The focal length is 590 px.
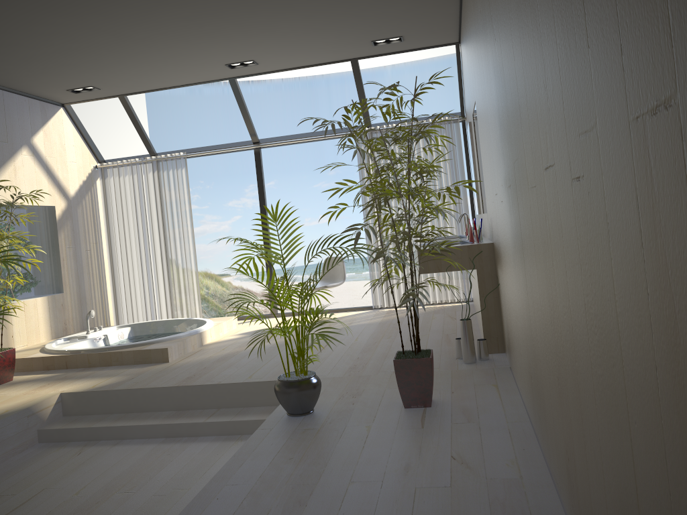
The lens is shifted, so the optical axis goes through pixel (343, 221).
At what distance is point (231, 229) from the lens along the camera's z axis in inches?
668

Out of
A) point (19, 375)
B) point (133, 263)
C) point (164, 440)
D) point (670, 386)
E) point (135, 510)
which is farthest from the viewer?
point (133, 263)

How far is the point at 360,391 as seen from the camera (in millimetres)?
3558

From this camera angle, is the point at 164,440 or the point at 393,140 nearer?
the point at 393,140

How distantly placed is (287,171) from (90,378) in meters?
12.9

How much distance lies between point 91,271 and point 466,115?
474 centimetres

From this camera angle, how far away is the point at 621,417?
1.06 m

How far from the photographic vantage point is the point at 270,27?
509 centimetres

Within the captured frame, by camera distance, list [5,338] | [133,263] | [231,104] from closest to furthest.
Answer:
[5,338]
[133,263]
[231,104]

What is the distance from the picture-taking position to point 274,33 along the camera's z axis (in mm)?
5248

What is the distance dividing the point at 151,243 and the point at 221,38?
310 centimetres

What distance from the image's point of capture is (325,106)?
1742 cm

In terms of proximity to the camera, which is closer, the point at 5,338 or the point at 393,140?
the point at 393,140

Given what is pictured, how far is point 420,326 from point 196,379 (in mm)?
2168

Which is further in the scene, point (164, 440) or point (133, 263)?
point (133, 263)

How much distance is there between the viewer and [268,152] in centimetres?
1731

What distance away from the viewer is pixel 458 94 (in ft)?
54.5

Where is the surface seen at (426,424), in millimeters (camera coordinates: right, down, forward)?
(400, 977, 2867)

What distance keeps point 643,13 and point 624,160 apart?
8.8 inches

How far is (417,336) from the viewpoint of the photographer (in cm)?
317

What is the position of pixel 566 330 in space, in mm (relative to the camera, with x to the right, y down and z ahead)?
(578, 281, 1540)

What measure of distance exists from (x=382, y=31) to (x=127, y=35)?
2.24m

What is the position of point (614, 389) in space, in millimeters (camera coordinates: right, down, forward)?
(499, 310, 1095)
